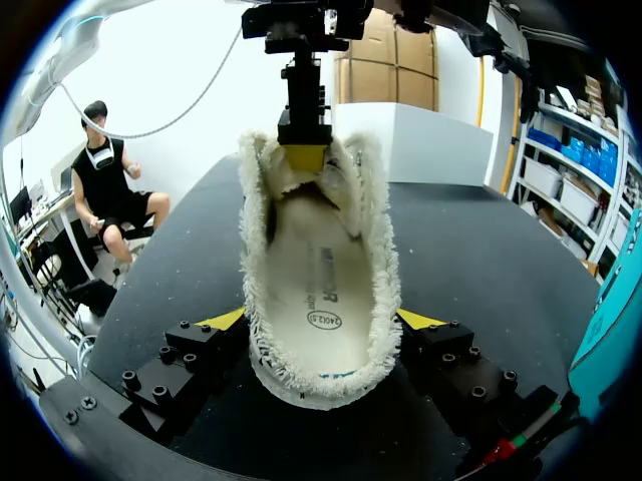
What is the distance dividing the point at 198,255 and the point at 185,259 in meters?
0.014

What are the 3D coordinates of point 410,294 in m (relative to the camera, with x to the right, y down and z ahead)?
(0.068, 0.043, 0.146)

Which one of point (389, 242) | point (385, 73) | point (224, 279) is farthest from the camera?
point (385, 73)

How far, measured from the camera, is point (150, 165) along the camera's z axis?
1.257m

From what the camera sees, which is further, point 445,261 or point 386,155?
point 386,155

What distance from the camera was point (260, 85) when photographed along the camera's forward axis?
44.64 inches

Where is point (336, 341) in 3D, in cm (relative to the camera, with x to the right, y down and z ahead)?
(0.8, 4.7, 8.8)

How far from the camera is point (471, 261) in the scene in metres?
0.175

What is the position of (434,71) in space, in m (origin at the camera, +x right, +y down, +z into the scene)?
(0.898, -1.294, 1.091)

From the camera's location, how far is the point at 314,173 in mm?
158

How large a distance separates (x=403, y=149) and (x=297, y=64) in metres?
0.289

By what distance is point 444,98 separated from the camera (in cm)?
116.3

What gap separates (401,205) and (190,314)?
0.894 ft

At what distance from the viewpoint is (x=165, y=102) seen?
1010 millimetres

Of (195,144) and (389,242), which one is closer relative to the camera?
(389,242)

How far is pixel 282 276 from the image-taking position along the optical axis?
12.0 cm

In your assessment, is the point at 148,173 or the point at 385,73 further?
the point at 148,173

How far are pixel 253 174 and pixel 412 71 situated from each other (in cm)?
169.5

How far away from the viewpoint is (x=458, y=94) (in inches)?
40.32

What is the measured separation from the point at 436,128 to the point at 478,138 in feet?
0.441

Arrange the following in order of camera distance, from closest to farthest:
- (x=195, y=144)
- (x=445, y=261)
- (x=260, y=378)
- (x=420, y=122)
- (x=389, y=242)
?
(x=260, y=378) < (x=389, y=242) < (x=445, y=261) < (x=420, y=122) < (x=195, y=144)

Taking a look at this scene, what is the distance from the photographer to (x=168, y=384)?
0.134 feet

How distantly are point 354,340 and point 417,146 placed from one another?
349 millimetres
